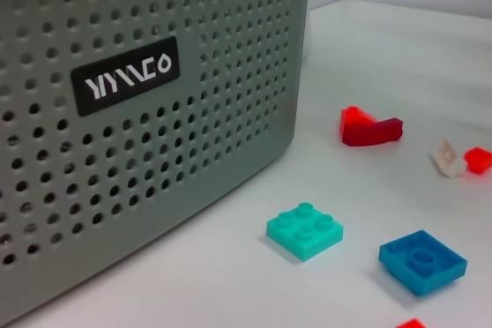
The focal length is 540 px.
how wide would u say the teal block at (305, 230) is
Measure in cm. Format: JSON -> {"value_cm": 3.2}
